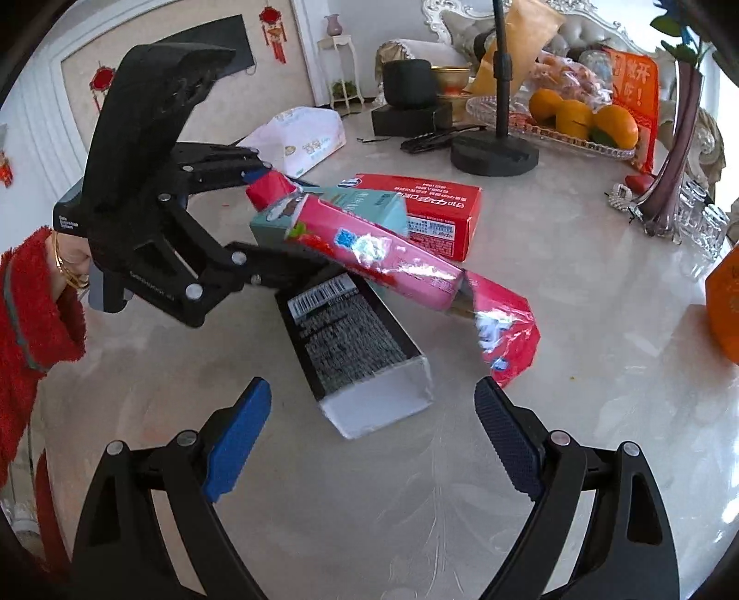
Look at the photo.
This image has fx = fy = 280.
Could you tell me the width of the black barcode box @ (368, 375), in cm? Answer in JSON. -> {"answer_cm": 3.9}
Next: the teal box @ (383, 209) or the black barcode box @ (368, 375), which is closer to the camera? Answer in JSON. -> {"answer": "black barcode box"}
What's the 3D distance the black barcode box @ (368, 375) to the teal box @ (383, 209), in cm? Answer in JSON. -> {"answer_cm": 8.7}
Looking at this picture, how long is the black barcode box @ (368, 375), in cm? Answer in JSON. -> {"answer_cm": 7.3}
